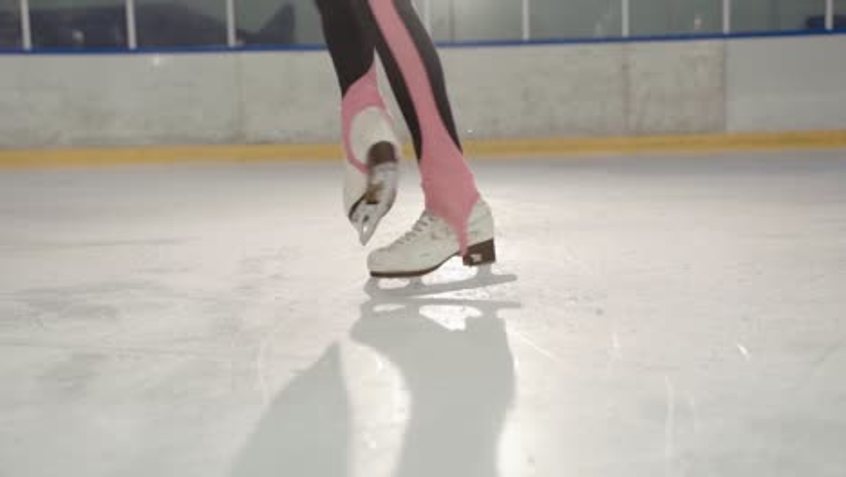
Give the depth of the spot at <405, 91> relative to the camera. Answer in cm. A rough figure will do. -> ~298 centimeters
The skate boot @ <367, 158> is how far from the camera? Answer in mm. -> ~3000 millimeters
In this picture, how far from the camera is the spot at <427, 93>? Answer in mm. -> ~2982 millimeters
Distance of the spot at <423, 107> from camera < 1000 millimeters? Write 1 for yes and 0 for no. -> 0
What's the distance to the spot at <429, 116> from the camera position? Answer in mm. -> ~2992 millimeters
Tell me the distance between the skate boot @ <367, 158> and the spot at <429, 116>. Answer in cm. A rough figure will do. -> ~14 centimeters
